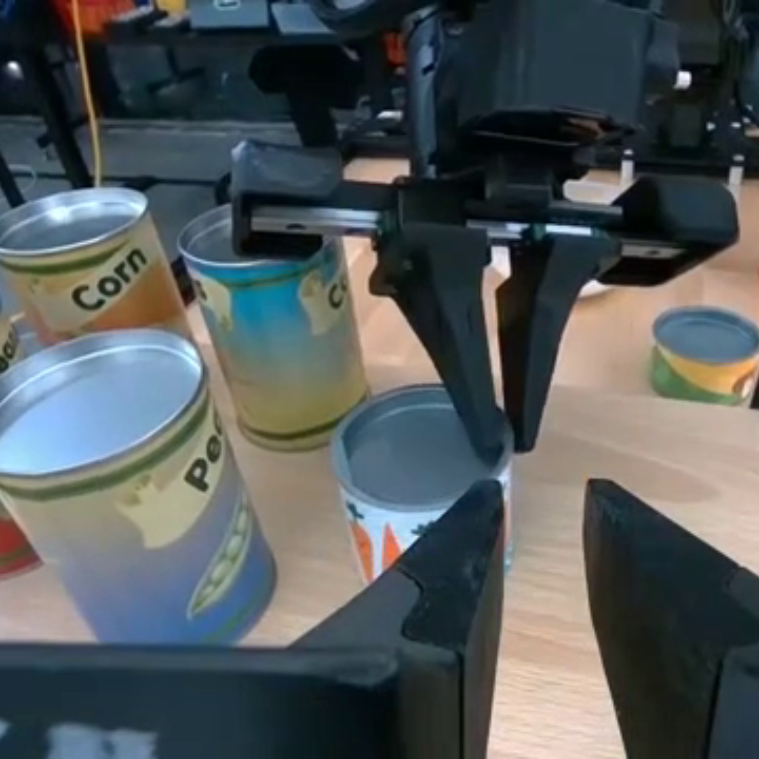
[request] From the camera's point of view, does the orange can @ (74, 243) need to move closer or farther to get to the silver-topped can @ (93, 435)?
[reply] Closer.
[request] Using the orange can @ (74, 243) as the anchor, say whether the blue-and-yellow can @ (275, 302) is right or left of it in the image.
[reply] Right.
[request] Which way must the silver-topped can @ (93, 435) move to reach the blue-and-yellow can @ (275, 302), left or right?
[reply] Right.
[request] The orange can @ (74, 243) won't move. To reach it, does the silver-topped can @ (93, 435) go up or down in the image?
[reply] Up.
